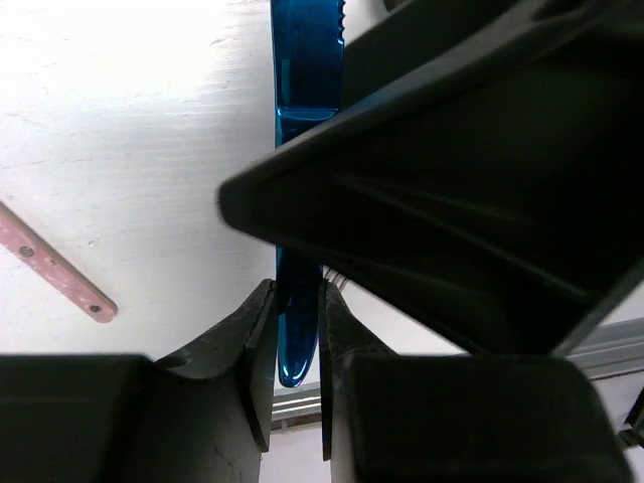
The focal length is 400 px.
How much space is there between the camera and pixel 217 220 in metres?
0.222

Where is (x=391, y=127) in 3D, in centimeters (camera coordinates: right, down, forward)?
(1.3, -2.0, 6.6)

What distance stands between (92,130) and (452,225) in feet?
0.604

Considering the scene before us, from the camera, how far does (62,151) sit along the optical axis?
191 millimetres

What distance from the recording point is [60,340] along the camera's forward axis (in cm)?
23.6

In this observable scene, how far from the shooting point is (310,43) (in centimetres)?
10.4

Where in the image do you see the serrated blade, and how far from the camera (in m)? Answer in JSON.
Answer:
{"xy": [307, 60], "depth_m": 0.106}

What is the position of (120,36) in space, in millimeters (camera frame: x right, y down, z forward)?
(-87, -94, 175)

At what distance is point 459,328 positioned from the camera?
0.274 ft

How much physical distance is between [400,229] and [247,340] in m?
0.041

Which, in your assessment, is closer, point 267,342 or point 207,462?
point 207,462

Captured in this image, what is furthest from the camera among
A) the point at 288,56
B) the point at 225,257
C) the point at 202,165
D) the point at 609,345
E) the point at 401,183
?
the point at 609,345

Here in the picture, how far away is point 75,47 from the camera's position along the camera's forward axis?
0.174 m

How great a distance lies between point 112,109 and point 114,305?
111mm

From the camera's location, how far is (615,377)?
358 mm

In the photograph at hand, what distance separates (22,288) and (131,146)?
10.4 cm

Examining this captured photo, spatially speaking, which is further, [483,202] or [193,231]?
[193,231]

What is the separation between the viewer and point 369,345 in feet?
0.279
